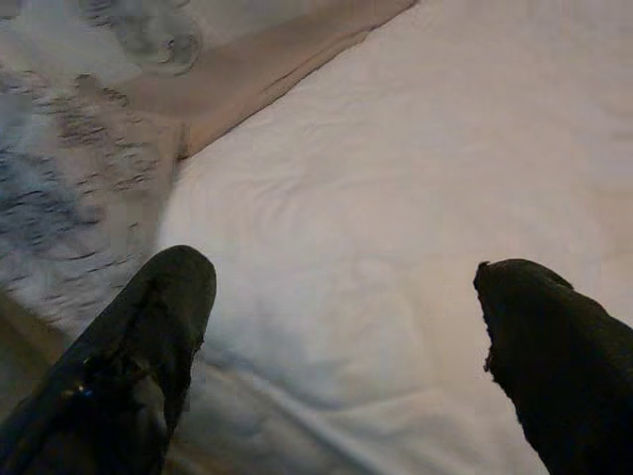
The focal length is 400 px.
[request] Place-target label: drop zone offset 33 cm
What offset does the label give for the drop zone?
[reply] The label gives a drop zone offset of 33 cm.
[request] Pick the farther one: pixel [185, 172] or pixel [155, 371]. Use a full sentence.
[reply] Of pixel [185, 172] and pixel [155, 371], the more remote from the camera is pixel [185, 172].
[request] Range to the sheet at pixel [396, 179]? Use mm. Use a full sentence.
[reply] From the viewpoint of this photo, the sheet at pixel [396, 179] is 395 mm away.
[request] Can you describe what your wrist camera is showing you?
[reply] I'm looking down at a pale, slightly wrinkled cloth surface that looks like bedding. A patterned fabric with a plain beige-pink border lies across the upper left. My two dark gripper fingers reach in from the lower corners, with nothing held between them.
[request] Please estimate how far pixel [196, 153] lies from the sheet at pixel [396, 179]. Use mm. Use a full sentence.
[reply] The 3D distance between pixel [196, 153] and the sheet at pixel [396, 179] comes to 212 mm.
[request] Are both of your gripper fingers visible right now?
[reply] Yes, both are visible.
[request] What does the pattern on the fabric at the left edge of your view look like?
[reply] It has a mottled pattern of bluish-grey and darker squiggly marks on a pale background.
